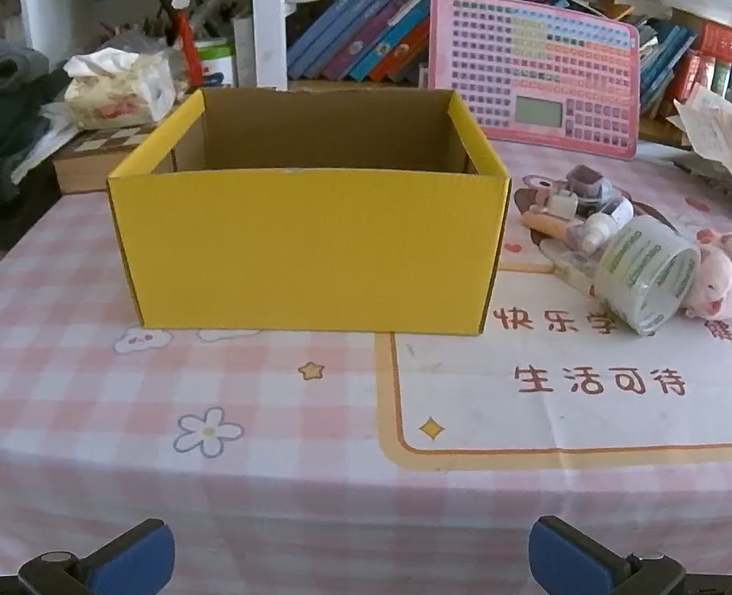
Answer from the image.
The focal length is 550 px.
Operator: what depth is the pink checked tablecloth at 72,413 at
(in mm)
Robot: about 300 millimetres
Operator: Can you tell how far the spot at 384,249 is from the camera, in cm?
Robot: about 33.2 centimetres
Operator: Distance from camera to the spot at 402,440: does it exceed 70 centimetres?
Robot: no
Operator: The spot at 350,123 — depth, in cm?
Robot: about 49.0 centimetres
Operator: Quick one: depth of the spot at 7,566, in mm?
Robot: about 342 millimetres
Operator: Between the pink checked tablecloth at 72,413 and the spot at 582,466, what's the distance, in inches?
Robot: about 12.1 inches
